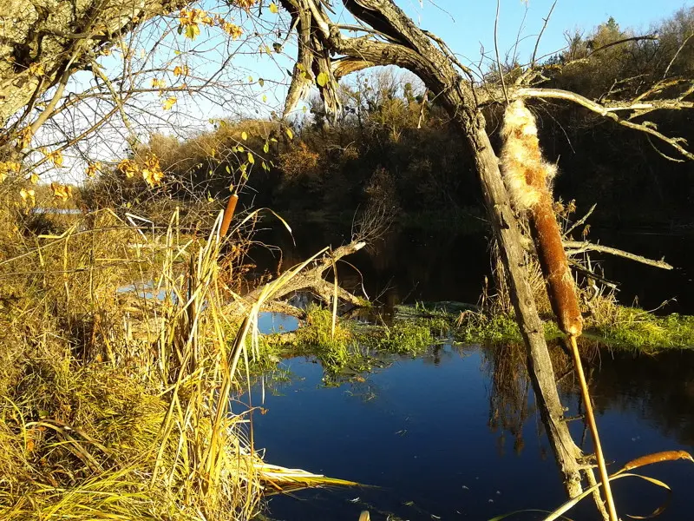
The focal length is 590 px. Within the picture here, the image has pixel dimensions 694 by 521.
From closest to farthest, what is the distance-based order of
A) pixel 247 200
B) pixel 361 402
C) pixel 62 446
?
pixel 62 446
pixel 361 402
pixel 247 200

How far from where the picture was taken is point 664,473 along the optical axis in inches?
213

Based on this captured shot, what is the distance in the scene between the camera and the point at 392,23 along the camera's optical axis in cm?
341

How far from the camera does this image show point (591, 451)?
19.4 ft

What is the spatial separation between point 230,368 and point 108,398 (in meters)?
1.13

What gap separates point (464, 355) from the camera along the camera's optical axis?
9.21m

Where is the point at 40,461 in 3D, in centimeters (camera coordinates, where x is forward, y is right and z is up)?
(302, -157, -103)

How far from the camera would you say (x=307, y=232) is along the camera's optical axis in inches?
1227

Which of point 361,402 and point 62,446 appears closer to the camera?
point 62,446

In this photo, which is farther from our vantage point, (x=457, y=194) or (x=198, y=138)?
(x=457, y=194)

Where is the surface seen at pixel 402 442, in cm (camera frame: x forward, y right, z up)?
(620, 58, -191)

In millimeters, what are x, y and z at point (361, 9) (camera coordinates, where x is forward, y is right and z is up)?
(3426, 83, 1457)

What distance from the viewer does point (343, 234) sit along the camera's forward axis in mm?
28453

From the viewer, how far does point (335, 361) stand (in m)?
8.84

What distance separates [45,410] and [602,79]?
27646 millimetres

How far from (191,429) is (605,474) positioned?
1.84 m

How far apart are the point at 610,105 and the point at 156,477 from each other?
3174mm

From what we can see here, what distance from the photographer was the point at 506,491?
520 cm

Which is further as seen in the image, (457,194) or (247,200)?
(247,200)

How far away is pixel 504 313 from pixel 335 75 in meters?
7.76

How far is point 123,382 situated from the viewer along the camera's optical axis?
3.29m

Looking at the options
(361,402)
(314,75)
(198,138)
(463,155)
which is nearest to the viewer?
(314,75)

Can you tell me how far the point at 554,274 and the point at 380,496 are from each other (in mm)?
3481
